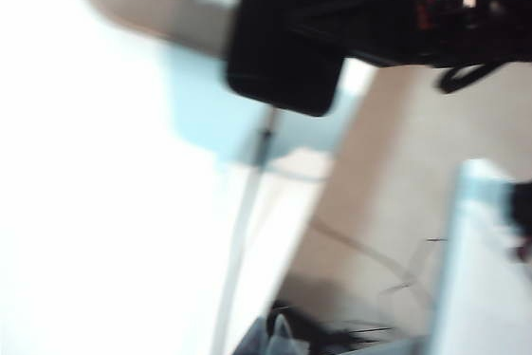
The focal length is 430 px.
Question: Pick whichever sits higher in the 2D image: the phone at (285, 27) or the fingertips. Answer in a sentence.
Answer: The phone at (285, 27) is higher in the 2D image.

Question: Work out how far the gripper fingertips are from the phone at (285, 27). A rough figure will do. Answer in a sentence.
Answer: Measured at the fingertips, my distance to the phone at (285, 27) is 22 cm.

